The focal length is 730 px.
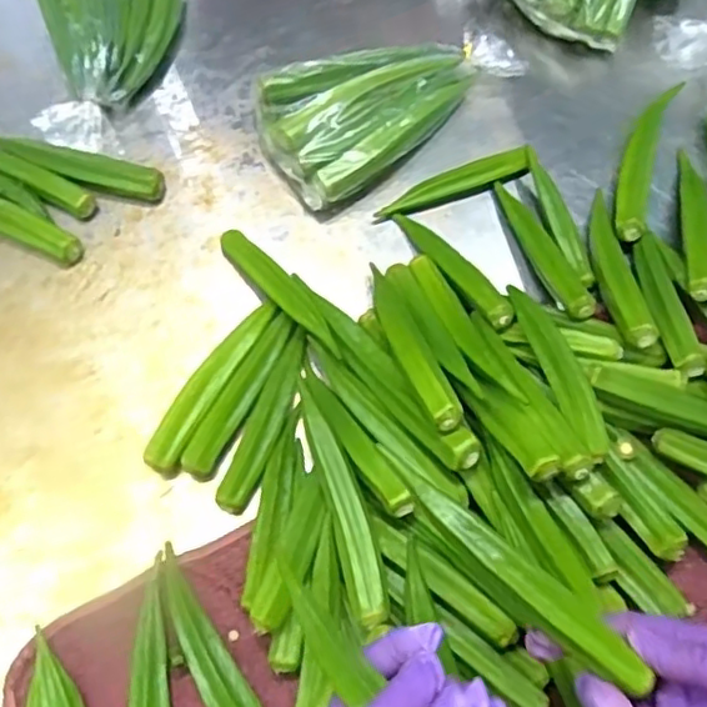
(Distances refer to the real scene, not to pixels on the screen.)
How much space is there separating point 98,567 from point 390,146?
355mm

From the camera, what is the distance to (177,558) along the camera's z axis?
0.45 meters

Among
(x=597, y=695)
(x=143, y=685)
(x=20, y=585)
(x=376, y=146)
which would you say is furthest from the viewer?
(x=376, y=146)

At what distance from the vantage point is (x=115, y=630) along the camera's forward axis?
443 millimetres

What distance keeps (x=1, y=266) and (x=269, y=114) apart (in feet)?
0.75

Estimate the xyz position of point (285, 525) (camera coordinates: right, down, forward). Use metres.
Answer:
(-0.040, 0.102, 0.432)

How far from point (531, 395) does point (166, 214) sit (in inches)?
12.02

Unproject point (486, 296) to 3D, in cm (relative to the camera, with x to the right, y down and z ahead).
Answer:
(8.9, -3.8, 48.9)

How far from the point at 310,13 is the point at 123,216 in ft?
0.83

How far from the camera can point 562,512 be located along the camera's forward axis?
434mm

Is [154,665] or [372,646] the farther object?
[154,665]

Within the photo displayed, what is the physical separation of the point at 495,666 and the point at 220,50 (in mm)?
521

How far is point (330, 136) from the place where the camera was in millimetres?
537

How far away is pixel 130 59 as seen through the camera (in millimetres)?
573

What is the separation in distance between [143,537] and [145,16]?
1.337 feet

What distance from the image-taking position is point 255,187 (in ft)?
1.86

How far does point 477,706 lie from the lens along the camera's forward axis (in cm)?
31.6

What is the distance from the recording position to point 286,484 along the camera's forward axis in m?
0.46

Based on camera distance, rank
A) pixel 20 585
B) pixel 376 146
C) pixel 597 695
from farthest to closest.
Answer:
pixel 376 146 → pixel 20 585 → pixel 597 695

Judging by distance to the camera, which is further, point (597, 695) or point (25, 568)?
point (25, 568)

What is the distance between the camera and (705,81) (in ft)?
1.97

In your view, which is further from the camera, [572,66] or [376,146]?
[572,66]

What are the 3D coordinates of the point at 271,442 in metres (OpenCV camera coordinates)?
(-0.053, 0.057, 0.469)
